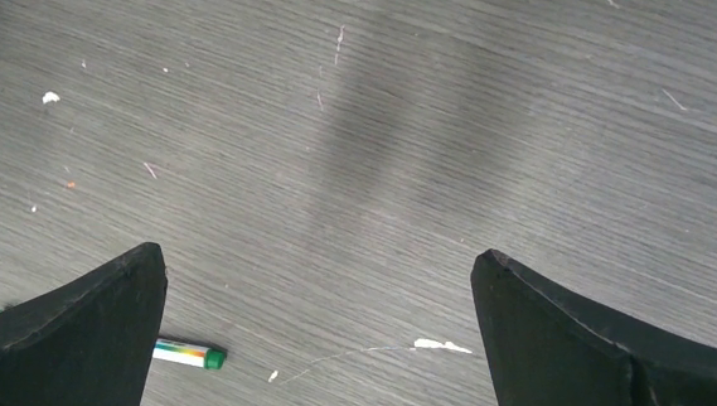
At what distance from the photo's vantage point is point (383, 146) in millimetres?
247

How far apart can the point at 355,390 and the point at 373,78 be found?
0.509 ft

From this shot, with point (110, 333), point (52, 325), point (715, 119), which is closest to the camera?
point (52, 325)

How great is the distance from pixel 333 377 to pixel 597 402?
210mm

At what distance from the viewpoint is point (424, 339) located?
267 mm

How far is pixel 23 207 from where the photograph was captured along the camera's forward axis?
288 mm

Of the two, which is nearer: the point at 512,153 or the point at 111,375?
the point at 111,375

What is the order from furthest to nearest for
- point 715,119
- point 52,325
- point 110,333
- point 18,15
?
point 18,15, point 715,119, point 110,333, point 52,325

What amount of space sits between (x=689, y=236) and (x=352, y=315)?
15.2 cm

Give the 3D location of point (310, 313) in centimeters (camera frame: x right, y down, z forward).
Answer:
(-2.4, 5.5, 27.3)

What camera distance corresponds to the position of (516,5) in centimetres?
22.4

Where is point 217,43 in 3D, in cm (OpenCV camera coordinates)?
(-6.6, -7.4, 24.8)

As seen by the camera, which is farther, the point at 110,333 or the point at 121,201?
the point at 121,201

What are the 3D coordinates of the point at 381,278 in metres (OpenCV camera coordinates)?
(0.010, 0.036, 0.262)

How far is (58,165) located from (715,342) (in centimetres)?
32.4

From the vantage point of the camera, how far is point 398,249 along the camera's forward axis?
257mm

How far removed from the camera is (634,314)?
0.807ft

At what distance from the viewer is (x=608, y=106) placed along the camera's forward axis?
227 millimetres

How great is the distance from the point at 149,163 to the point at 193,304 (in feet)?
0.253

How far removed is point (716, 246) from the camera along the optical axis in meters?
0.233

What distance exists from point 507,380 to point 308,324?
16.3 centimetres

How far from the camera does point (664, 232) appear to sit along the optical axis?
23.5 centimetres
